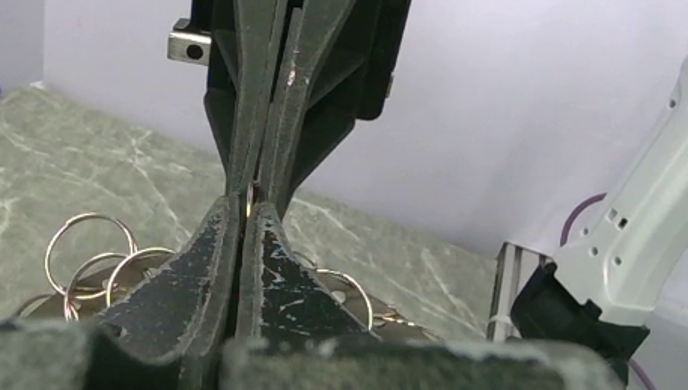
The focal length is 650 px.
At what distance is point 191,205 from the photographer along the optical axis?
2.455 feet

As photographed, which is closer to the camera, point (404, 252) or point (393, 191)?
point (404, 252)

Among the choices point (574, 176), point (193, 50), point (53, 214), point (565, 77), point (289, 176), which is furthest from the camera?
point (574, 176)

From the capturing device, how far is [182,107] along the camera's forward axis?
89.3cm

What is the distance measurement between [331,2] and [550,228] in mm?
713

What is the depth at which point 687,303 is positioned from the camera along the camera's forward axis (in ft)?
2.674

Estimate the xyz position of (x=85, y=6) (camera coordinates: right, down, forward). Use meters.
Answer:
(-0.366, -0.265, 0.868)

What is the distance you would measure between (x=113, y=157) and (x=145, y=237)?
0.548 feet

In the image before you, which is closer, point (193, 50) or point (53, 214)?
point (193, 50)

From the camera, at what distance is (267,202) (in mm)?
143

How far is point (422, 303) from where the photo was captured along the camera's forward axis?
707 millimetres

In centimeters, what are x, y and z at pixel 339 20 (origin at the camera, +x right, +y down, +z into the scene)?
(-0.1, -4.5, 16.7)

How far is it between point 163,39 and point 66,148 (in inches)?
7.84

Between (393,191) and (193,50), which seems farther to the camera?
(393,191)

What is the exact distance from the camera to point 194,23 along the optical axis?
21.9 cm

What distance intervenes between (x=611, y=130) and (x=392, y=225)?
0.273 metres

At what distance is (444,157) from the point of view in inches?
32.35

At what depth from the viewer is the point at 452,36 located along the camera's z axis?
0.756 meters

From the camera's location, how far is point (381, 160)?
84.6 centimetres

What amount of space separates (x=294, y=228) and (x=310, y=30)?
610 millimetres

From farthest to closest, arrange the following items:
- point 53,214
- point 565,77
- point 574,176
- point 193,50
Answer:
1. point 574,176
2. point 565,77
3. point 53,214
4. point 193,50

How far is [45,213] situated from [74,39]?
1.127 ft

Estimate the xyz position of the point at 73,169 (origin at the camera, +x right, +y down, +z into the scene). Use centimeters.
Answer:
(-32.5, -3.0, 75.0)
